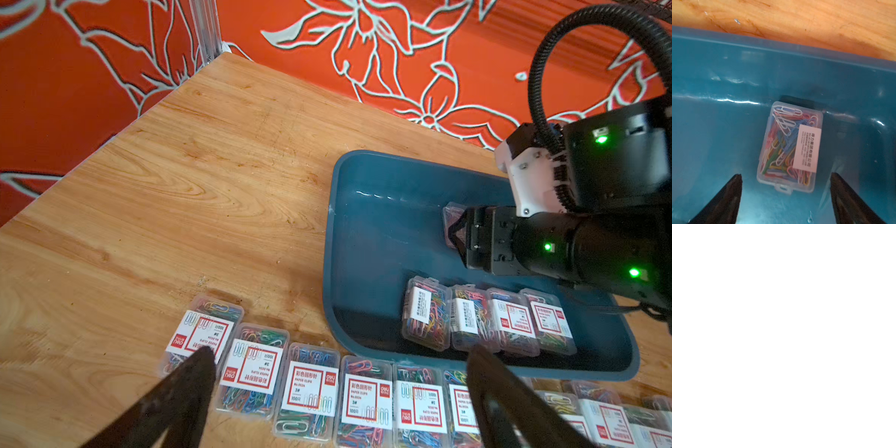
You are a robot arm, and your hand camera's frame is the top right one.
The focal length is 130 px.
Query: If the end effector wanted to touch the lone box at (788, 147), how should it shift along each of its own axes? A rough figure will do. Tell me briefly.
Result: 0 inches to the right, 0 inches up and 1 inch forward from the fingertips.
